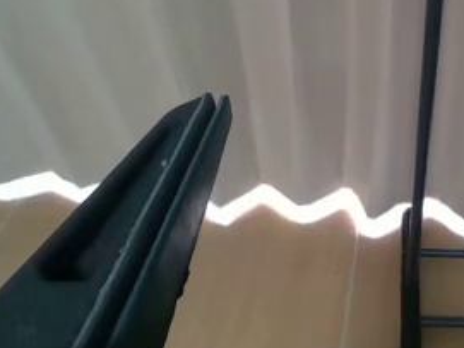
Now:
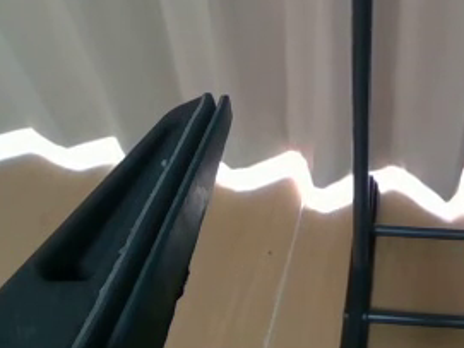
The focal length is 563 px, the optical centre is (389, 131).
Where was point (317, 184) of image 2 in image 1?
[370, 214]
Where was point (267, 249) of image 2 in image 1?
[333, 270]
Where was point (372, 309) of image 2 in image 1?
[422, 316]
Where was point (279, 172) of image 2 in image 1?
[336, 205]
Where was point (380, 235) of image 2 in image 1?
[423, 256]
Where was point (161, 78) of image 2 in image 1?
[245, 136]
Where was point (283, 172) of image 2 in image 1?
[338, 205]
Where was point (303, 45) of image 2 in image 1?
[363, 112]
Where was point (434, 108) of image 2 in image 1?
out of view
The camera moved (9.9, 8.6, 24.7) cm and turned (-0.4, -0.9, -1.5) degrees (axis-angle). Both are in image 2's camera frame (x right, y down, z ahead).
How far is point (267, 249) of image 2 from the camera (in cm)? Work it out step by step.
Match in image 1: (333, 270)
Lens distortion: small
Without the rotation = (333, 270) rotated by (0.4, 0.9, 1.5) degrees = (338, 264)
Shift in x = 338 - 267 = 71 px
Pixels from centre = 338 - 389 = -51 px
Depth = (focal length * move right - pixels from centre * move ahead) / shift = (563 * 9.9 - (-51) * 24.7) / 71 = (5573.7 - (-1259.7)) / 71 = 6833.4 / 71 = 96.2 cm
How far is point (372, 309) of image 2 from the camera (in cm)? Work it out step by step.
Match in image 1: (422, 316)
Lens distortion: small
Without the rotation = (422, 316) rotated by (0.4, 0.9, 1.5) degrees = (426, 313)
Shift in x = 426 - 372 = 54 px
Pixels from centre = 426 - 389 = 37 px
Depth = (focal length * move right - pixels from centre * move ahead) / shift = (563 * 9.9 - 37 * 24.7) / 54 = (5573.7 - 913.9) / 54 = 4659.8 / 54 = 86.3 cm
